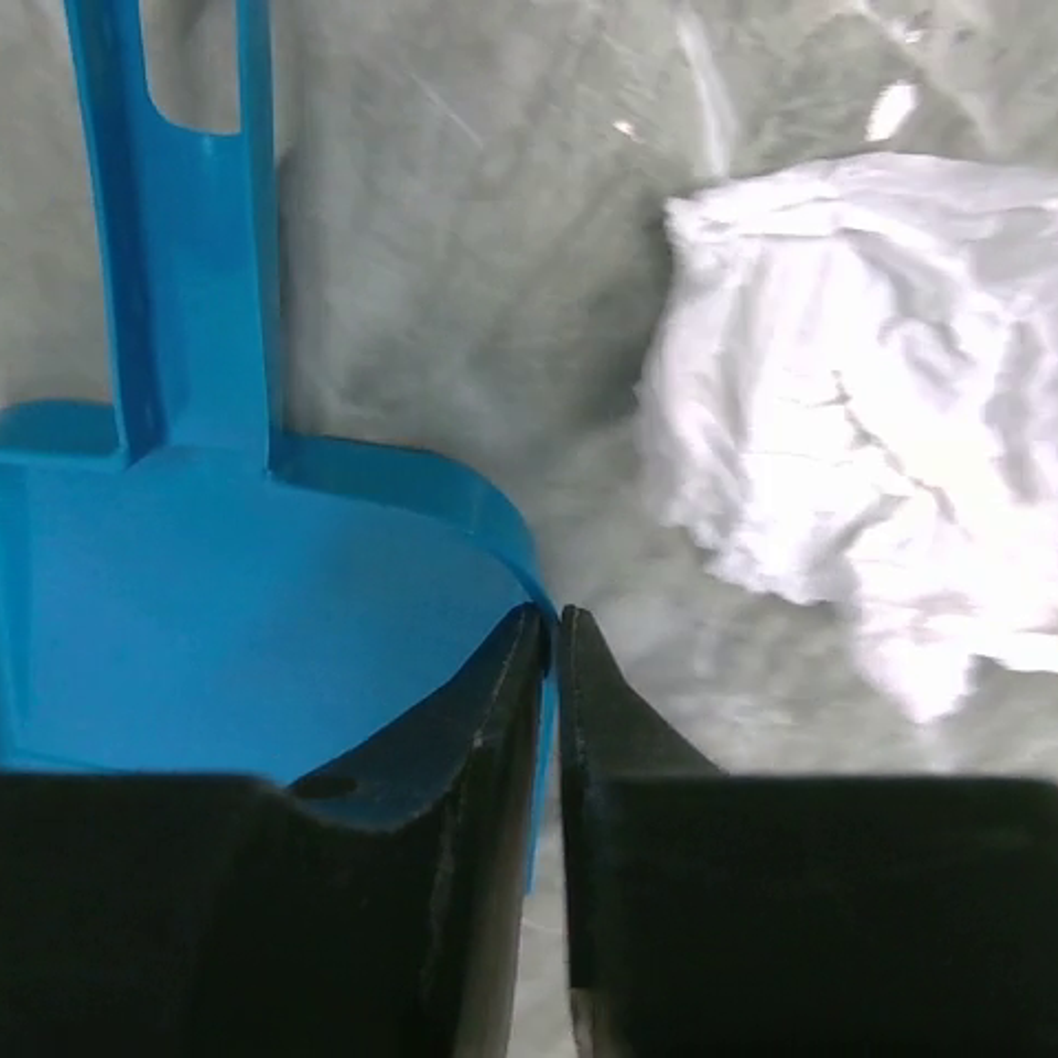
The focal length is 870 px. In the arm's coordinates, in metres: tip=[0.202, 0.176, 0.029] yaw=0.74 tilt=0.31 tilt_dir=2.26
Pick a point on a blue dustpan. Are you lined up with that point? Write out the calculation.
Blue dustpan: at (157, 583)
Going straight down, the gripper lands at: (550, 564)
Error right in the picture ≈ -0.073 m
Error up in the picture ≈ 0.000 m
Picture right, in the arm's axes = (cos(yaw), sin(yaw)) = (cos(0.74), sin(0.74)) = (0.738, 0.674)
Picture up, in the arm's axes = (-sin(yaw), cos(yaw)) = (-0.674, 0.738)
Move = error right × picture right + error up × picture up = -0.073 × (0.738, 0.674) + 0.000 × (-0.674, 0.738) = (-0.054, -0.049) m
Goal = tip + move = (0.202, 0.176) + (-0.054, -0.049) = (0.148, 0.127) m
Distance to move = √((-0.054)² + (-0.049)²) = 0.073 m
Lined up (within 0.02 m)? 0.073 ≥ 0.02, so no
